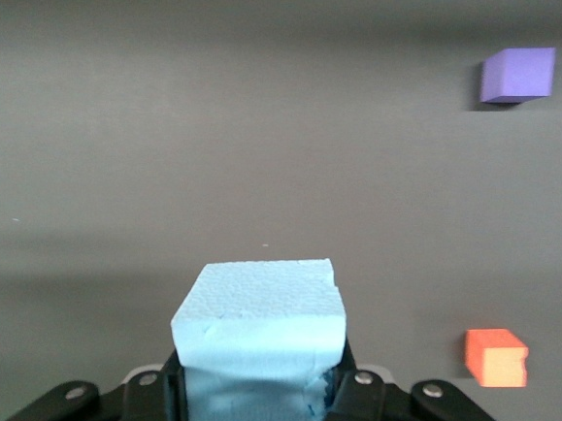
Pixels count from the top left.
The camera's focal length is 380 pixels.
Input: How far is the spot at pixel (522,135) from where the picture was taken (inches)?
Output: 21.5 in
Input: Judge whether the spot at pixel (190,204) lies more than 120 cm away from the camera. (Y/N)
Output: N
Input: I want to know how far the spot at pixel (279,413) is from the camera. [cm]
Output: 12.8 cm
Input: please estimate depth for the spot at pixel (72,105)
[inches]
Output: 23.3 in
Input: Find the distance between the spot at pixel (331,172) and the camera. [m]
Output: 0.575 m
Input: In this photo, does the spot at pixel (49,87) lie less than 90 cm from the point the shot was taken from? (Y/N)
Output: Y
